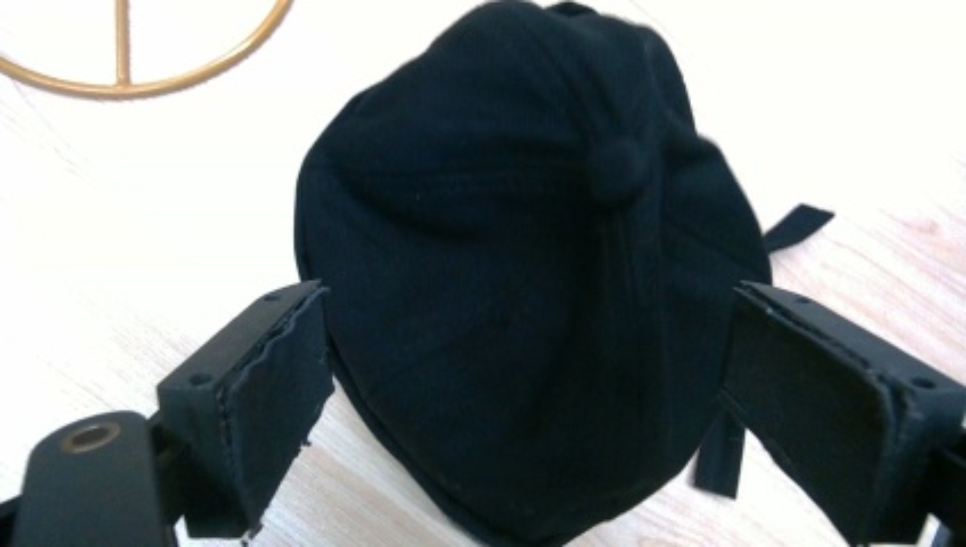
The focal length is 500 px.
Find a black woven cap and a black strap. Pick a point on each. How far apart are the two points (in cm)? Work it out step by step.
Black woven cap: at (527, 233), depth ≈ 14.2 cm
Black strap: at (723, 445), depth ≈ 21.9 cm
Gap in the image plane ≈ 12.9 cm
Depth gap = 21.9 - 14.2 = 7.7 cm
Straight-line distance = sqrt(gap in the image plane^2 + depth gap^2) = sqrt(12.9^2 + 7.7^2) = 15.0 cm
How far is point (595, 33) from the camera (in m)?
0.13
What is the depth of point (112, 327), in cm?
19.5
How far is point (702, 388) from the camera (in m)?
0.14
